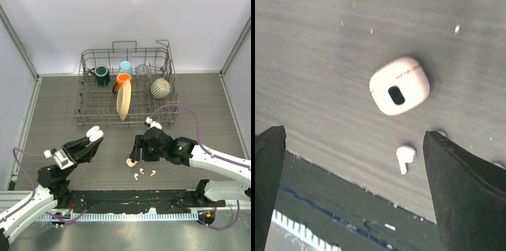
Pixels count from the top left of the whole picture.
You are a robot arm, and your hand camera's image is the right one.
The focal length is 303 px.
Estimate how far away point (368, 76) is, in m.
0.299
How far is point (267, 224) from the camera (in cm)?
12.1
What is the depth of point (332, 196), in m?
0.367
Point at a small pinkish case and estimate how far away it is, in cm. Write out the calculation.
Location: (400, 85)
Edges: (373, 100), (424, 72)
Size in pixels = √((424 - 373)² + (100 - 72)²) = 58 px
Real size ≈ 5.2 cm
Distance = focal length × real size / size in pixels = 303 × 5.2 / 58 = 27.2 cm
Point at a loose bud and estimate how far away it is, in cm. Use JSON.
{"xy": [404, 158], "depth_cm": 28.8}
